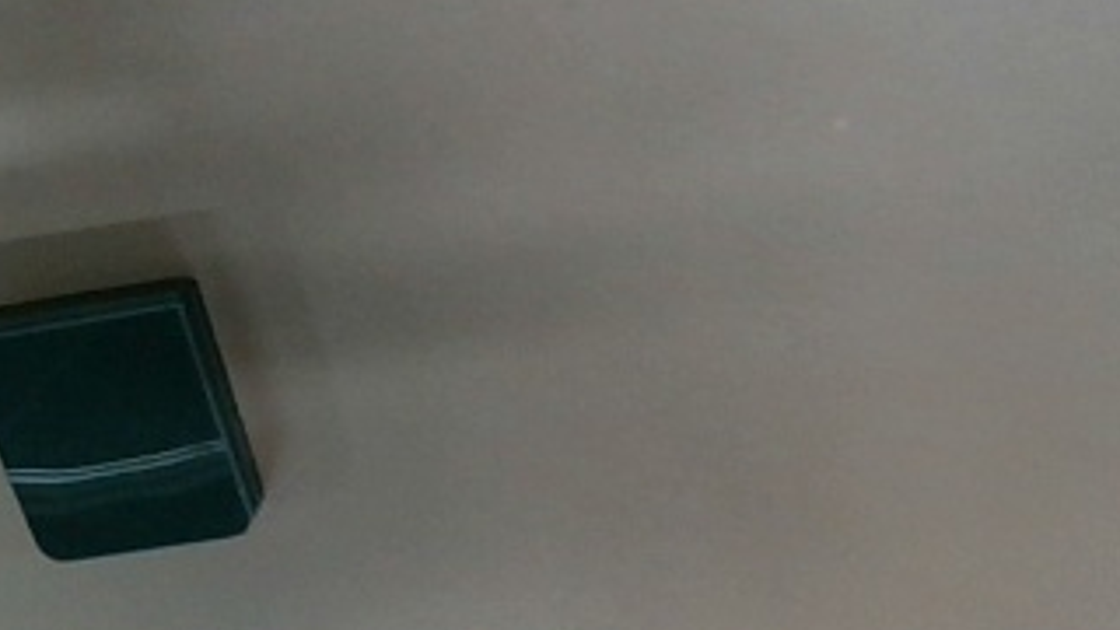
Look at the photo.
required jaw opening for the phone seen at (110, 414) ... 0.074 meters
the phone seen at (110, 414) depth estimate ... 0.401 meters
